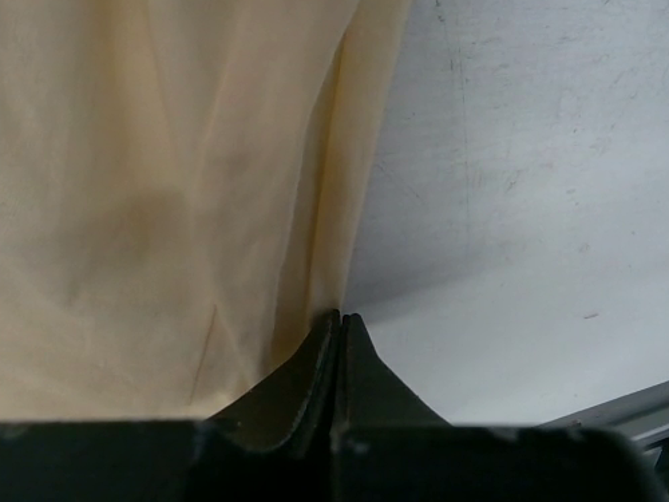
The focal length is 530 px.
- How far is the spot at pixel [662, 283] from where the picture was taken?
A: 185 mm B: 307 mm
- A
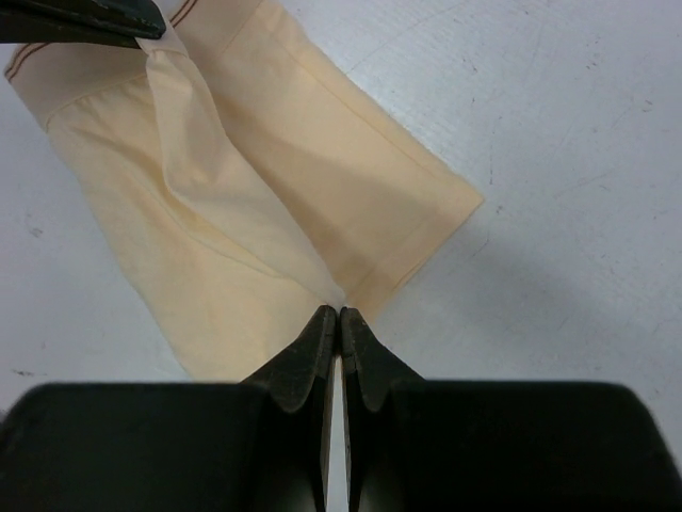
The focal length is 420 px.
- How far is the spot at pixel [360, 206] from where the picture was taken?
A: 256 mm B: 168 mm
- A
